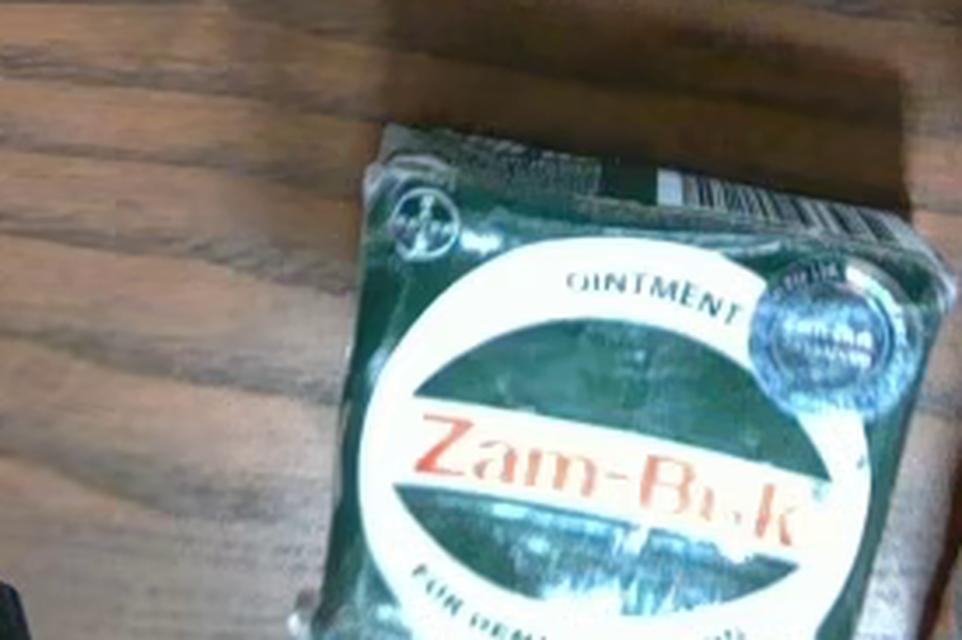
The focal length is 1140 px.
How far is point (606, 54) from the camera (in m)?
0.136
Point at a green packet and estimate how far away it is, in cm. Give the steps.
Position in the image: (645, 333)
Endpoints: (343, 392), (890, 495)
Size in pixels = sqrt((890 - 343)**2 + (495 - 392)**2) = 557 px
Actual size ~ 5.9 cm
Depth = focal length * actual size / size in pixels = 1140 * 5.9 / 557 = 12.1 cm
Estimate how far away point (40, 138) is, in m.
0.143
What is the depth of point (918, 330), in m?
0.118
